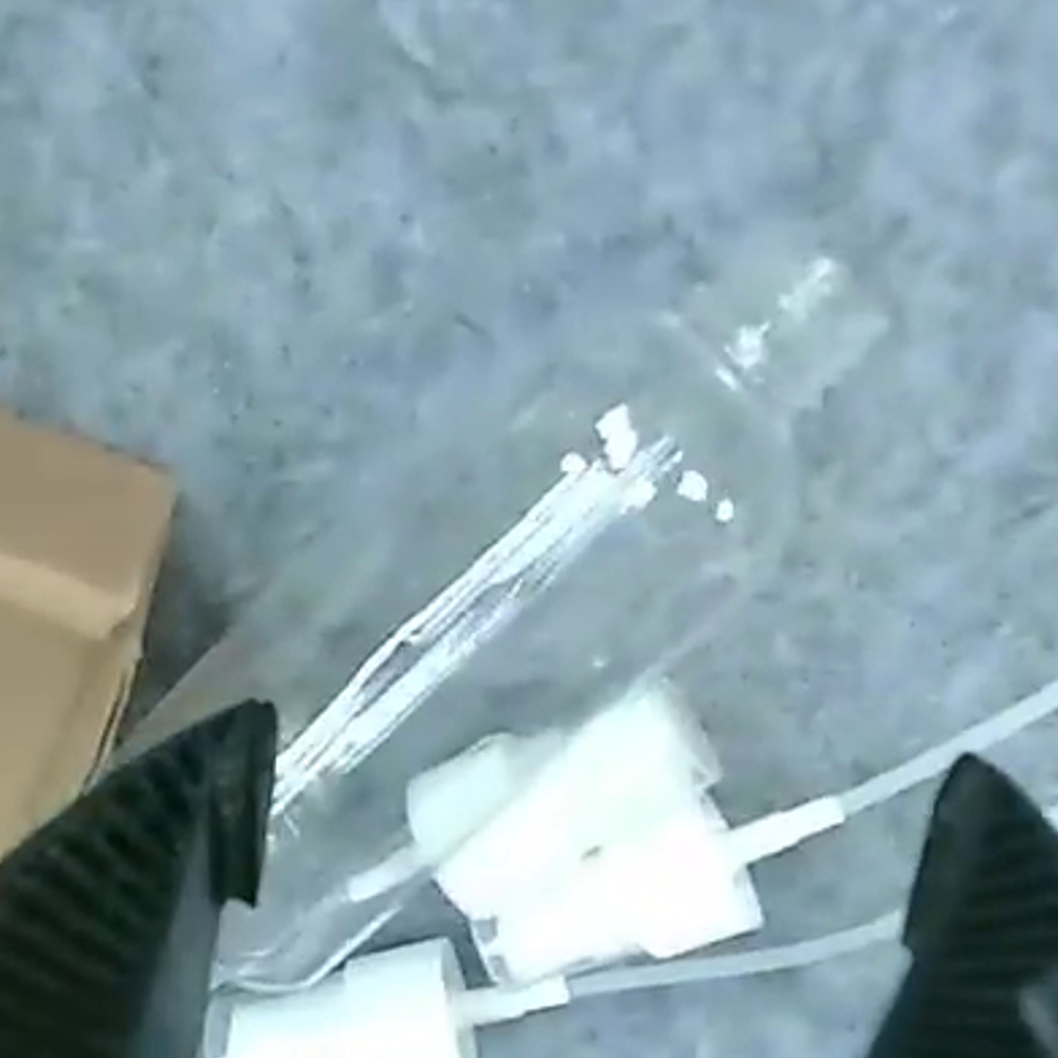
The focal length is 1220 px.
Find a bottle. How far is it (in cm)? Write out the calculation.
Position in the image: (561, 534)
Edge pixels: (393, 463), (610, 716)
Apparent span = √((610 − 393)² + (716 − 463)²) = 333 px
Physical span ≈ 4.8 cm
Depth = focal length × physical span / apparent span = 1220 × 4.8 / 333 = 17.6 cm
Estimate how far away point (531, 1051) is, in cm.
21.1
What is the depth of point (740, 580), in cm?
17.4
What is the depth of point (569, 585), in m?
0.17
